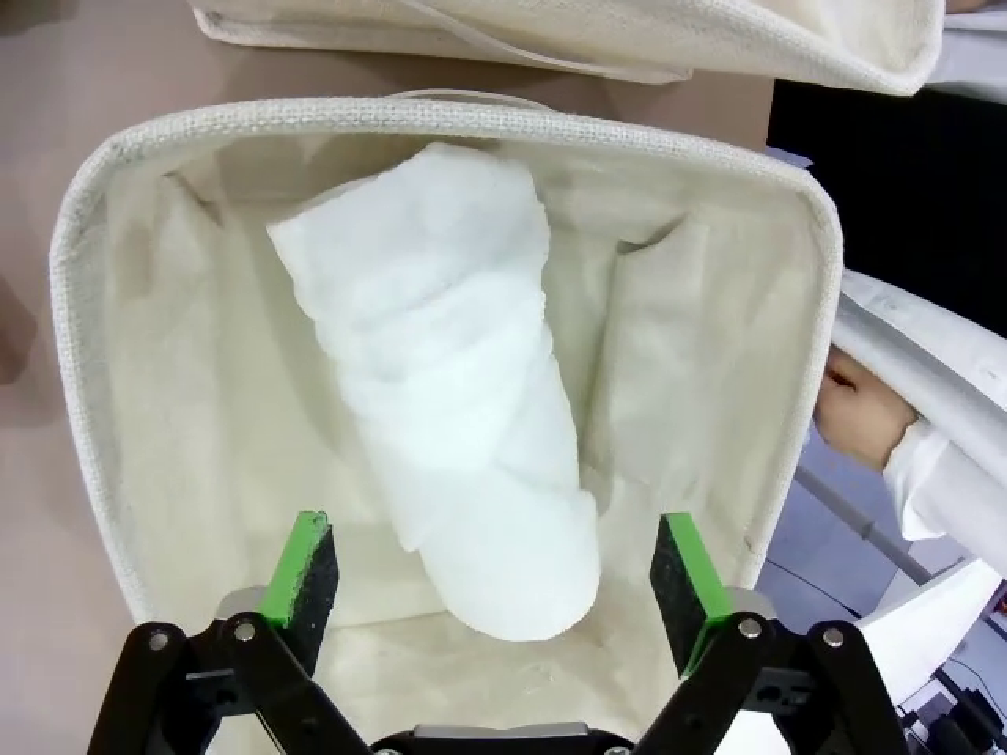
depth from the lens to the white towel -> 0.169 metres.
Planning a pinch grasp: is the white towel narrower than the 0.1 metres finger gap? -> Yes.
